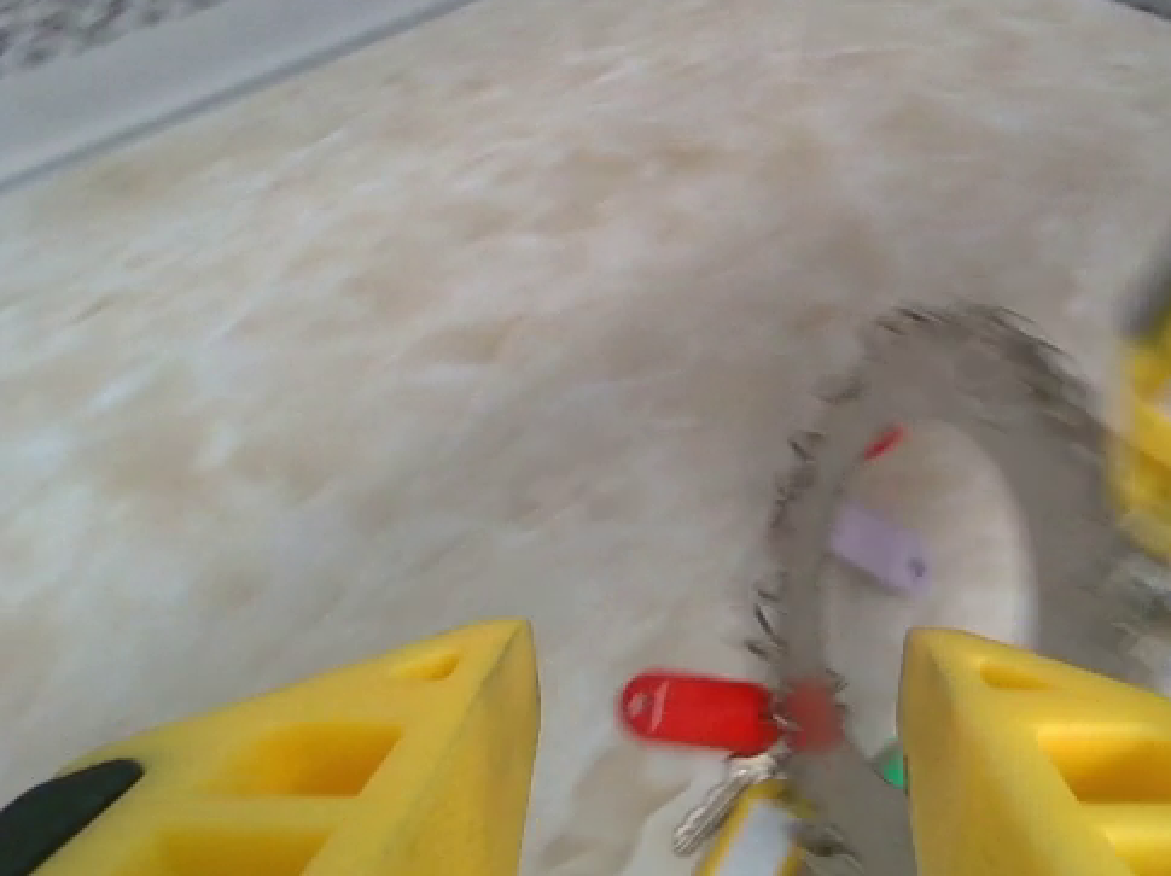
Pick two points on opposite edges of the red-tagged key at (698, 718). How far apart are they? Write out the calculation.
Physical span: about 1.9 cm
Edge pixels: (695, 744), (704, 677)
Span in pixels = sqrt((704 - 695)^2 + (744 - 677)^2) = 68 px
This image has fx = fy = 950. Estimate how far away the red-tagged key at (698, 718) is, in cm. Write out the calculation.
Depth = focal length * physical span / span in pixels = 950 * 1.9 / 68 = 26.5 cm
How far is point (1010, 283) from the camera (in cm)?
43.4
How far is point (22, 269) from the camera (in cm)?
42.6
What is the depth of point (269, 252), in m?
0.438
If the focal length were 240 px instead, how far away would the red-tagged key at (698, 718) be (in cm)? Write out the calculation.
Depth = focal length * physical span / span in pixels = 240 * 1.9 / 68 = 6.7 cm
